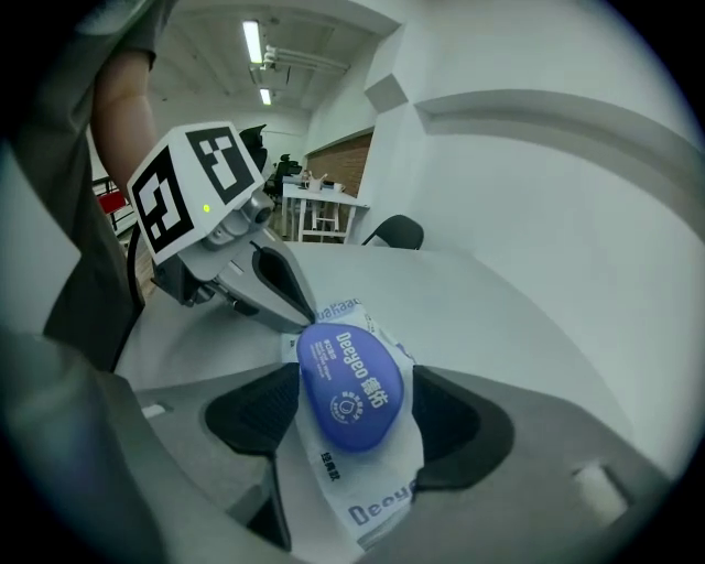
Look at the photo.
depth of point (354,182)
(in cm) The distance from the camera to point (354,182) is 178.8 cm.
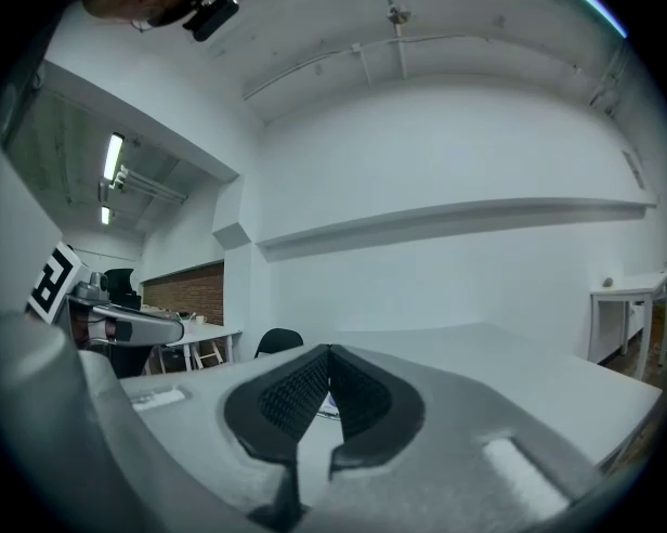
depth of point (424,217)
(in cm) The distance from the camera to point (424,217) is 96.8 cm.
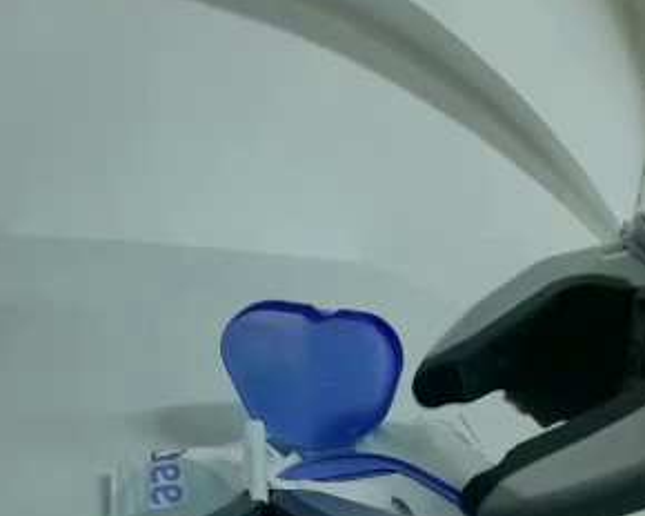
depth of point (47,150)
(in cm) The distance from the camera to point (47,150) is 54.0 cm.
